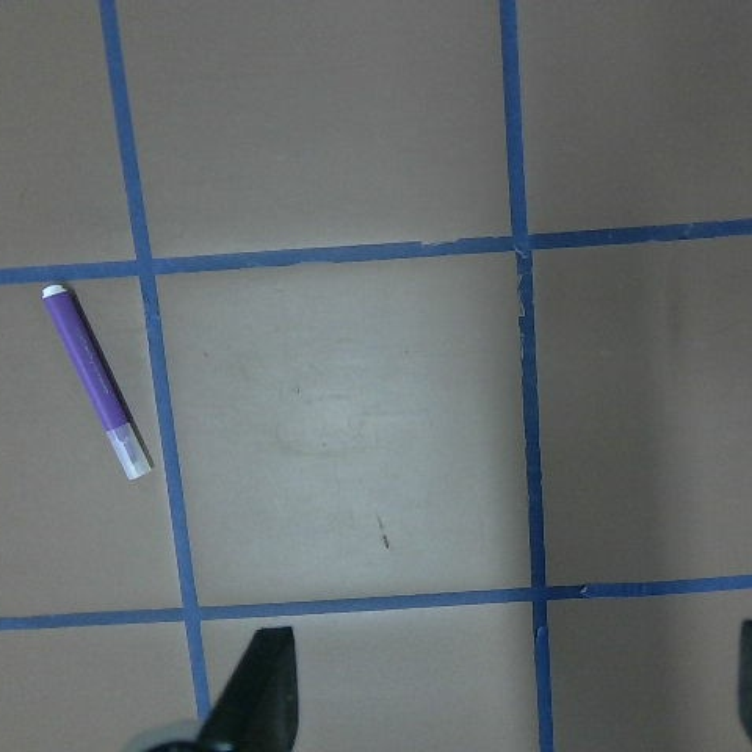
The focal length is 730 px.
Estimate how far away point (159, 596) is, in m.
0.504
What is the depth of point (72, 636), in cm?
51.0
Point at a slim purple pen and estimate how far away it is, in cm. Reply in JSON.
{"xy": [61, 304], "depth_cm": 45.9}
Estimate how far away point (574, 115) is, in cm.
44.8
